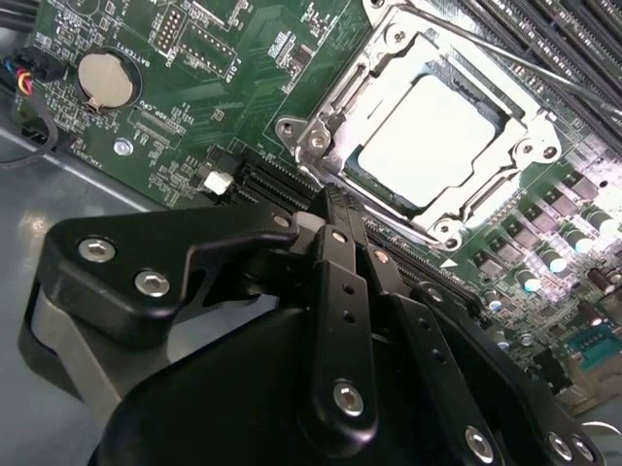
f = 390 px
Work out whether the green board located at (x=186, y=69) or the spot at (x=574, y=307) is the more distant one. The spot at (x=574, y=307)
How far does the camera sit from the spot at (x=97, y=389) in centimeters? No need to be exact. 6 centimeters
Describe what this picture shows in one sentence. A black robotic gripper is held over a green computer motherboard with a brightly lit processor socket, memory slots and a round coin battery, on a grey surface.
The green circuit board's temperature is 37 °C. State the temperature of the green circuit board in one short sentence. The green circuit board's temperature is 37 °C.
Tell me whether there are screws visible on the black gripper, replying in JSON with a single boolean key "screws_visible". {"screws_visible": true}
